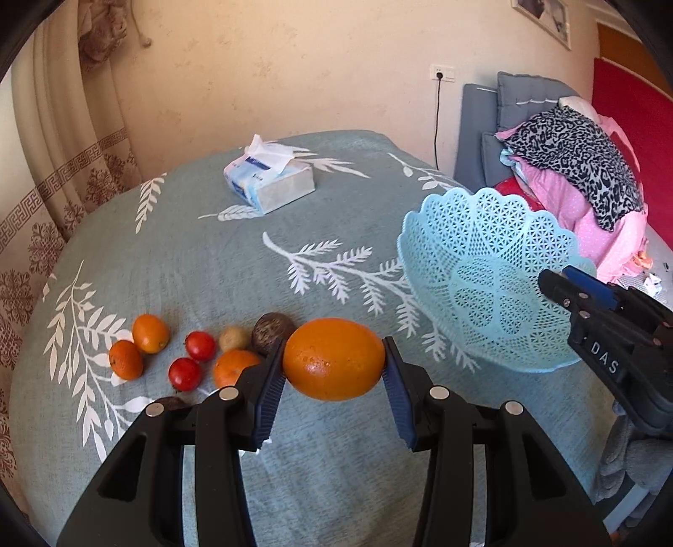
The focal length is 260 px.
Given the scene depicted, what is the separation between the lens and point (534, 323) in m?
0.196

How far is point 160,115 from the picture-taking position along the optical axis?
71.6cm

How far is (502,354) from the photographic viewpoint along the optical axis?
0.175 meters

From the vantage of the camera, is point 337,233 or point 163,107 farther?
point 163,107

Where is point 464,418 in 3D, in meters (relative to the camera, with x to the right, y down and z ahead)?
(0.038, 0.041, 0.060)

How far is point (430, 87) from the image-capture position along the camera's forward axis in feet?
3.346

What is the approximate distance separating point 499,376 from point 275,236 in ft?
0.912

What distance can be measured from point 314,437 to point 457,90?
1.647 meters

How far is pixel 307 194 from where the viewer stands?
364 mm

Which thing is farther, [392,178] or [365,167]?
[365,167]

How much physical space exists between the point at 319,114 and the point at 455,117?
2.721ft

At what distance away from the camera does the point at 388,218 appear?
319 millimetres

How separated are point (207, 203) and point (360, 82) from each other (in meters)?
1.000

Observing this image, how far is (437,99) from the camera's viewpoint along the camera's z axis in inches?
42.44

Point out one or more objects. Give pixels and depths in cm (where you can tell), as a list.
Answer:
- small tan fruit (234, 339): 19.0 cm
- light-blue lattice basket (484, 235): 26.2 cm
- tissue box (269, 180): 31.4 cm
- curtain (63, 147)

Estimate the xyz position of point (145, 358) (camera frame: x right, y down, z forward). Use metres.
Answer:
(-0.187, 0.080, 0.198)

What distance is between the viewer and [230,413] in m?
0.067

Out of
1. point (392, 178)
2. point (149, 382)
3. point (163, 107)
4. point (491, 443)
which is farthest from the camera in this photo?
point (163, 107)
